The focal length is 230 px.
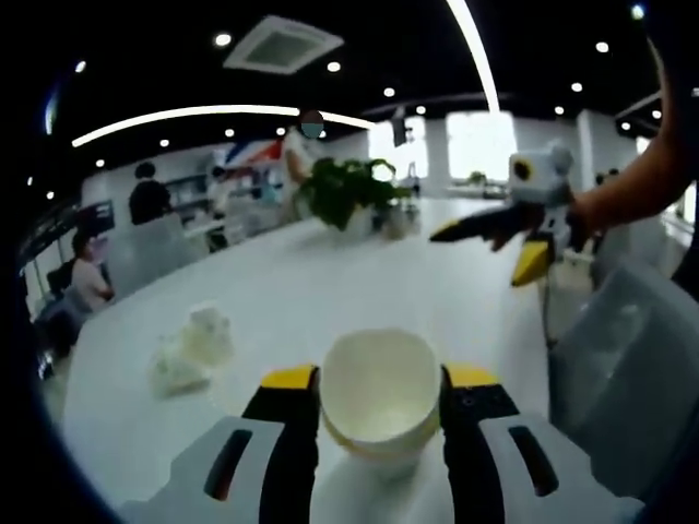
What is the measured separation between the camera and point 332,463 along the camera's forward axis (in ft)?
0.484

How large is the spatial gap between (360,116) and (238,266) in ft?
18.033

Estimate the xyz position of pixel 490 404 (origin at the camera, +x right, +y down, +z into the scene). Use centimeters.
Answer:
(4.3, 4.9, 6.6)

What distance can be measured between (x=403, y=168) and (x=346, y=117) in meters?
1.913

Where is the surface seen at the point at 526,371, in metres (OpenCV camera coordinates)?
(0.181, 0.121, 0.210)

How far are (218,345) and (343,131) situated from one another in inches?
269.09

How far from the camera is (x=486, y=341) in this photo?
275 mm

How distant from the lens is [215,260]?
804mm

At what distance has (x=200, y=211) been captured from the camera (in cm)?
378.9

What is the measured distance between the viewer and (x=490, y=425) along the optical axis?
0.054 meters

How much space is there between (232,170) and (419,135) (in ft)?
14.500

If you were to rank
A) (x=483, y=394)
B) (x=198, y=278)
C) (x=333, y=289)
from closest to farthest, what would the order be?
(x=483, y=394) < (x=333, y=289) < (x=198, y=278)

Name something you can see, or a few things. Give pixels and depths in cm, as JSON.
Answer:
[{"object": "cup", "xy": [379, 393], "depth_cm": 9.3}]

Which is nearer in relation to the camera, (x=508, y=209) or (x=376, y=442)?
(x=376, y=442)

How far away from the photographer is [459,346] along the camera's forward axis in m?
0.276

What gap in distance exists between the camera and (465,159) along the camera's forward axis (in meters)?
4.568

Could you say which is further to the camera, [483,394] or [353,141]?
[353,141]

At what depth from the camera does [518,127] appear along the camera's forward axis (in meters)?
3.627
